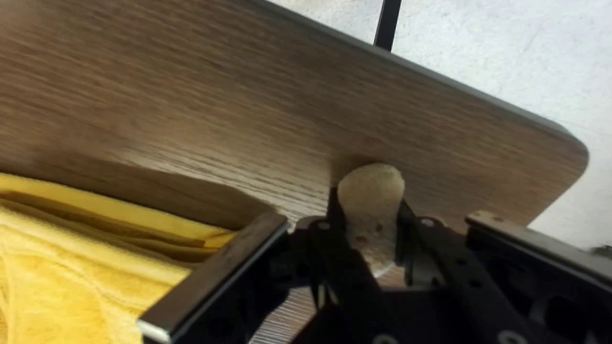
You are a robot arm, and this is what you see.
From the camera's viewpoint, the farther of the point at (370, 128) and the point at (14, 231) is the point at (14, 231).
The distance from the camera to the point at (156, 95) is 14 cm.
The direct distance between the point at (85, 77) and the point at (156, 95) works out to 3 cm.
